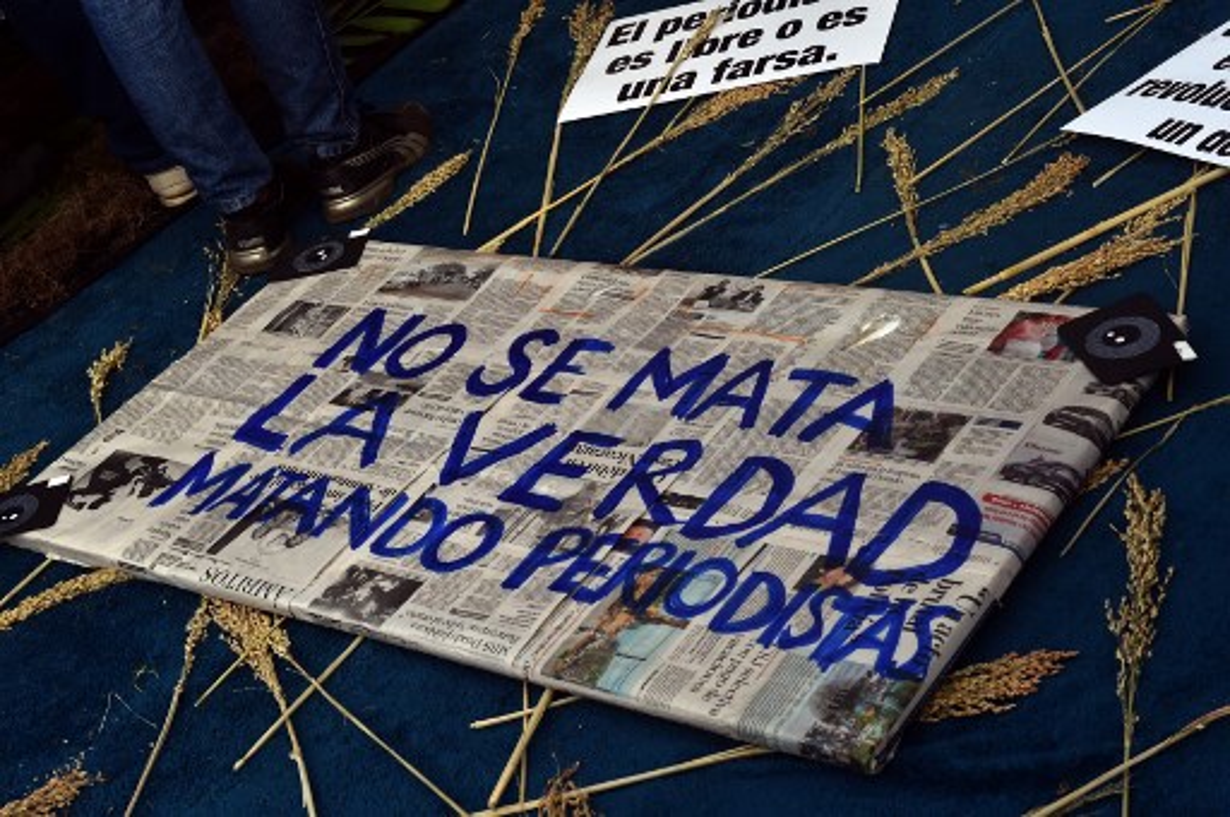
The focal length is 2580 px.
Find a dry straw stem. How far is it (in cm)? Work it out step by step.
Position in the image: (817, 154)
Edges: (625, 263), (957, 73)
Size in pixels = √((957 − 625)² + (263 − 73)²) = 383 px
Actual size ≈ 63.3 cm
Distance from the camera = focal length × actual size / size in pixels = 2580 × 63.3 / 383 = 426.4 cm
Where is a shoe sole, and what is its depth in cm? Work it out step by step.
Position in the image: (375, 188)
Edges: (330, 222), (428, 142)
Size in pixels = √((428 − 330)² + (222 − 142)²) = 127 px
Actual size ≈ 22.3 cm
Distance from the camera = focal length × actual size / size in pixels = 2580 × 22.3 / 127 = 453.0 cm
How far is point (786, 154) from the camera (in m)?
4.290
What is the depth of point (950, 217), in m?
3.986
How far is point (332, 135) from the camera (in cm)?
453.3
